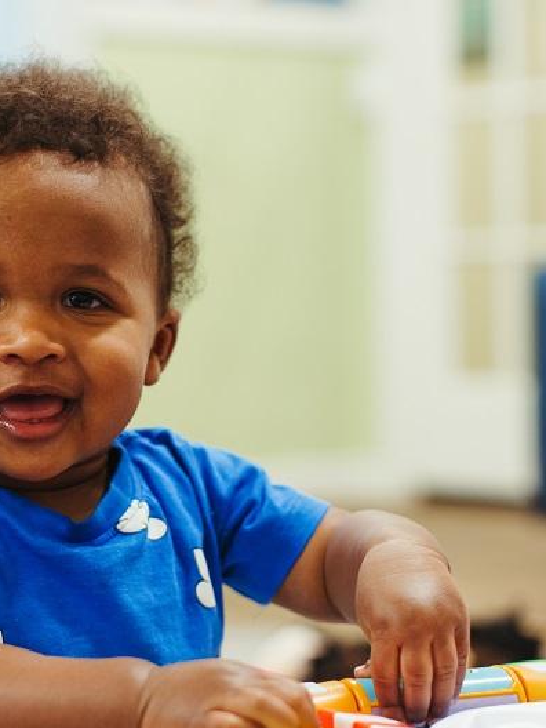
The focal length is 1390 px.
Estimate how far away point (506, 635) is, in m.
1.419
